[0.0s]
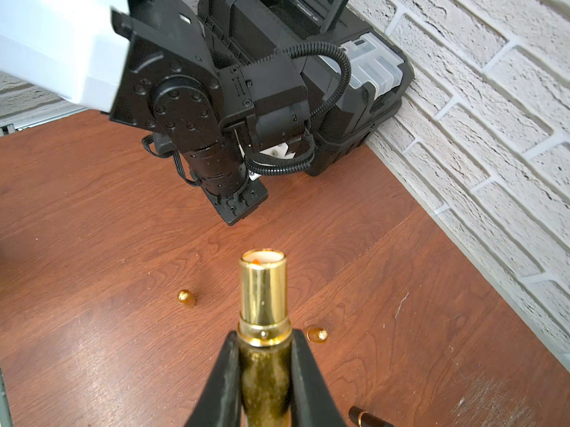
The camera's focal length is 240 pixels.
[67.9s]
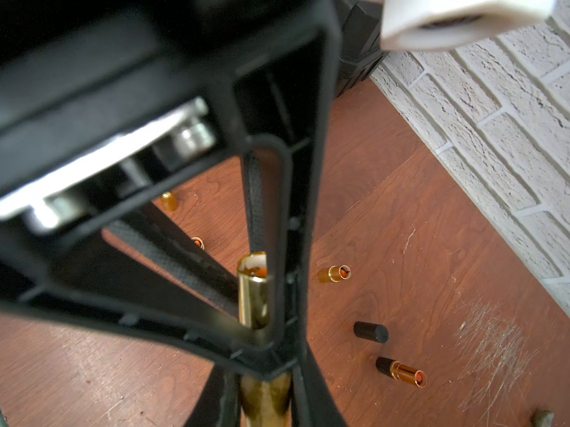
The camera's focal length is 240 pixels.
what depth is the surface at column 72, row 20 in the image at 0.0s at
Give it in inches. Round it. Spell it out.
four inches

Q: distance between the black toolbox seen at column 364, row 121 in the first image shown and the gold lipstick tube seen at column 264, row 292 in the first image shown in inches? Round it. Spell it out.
fifteen inches

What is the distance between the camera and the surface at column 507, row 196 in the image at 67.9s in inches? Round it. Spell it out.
nineteen inches

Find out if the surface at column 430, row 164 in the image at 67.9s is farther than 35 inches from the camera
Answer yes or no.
no

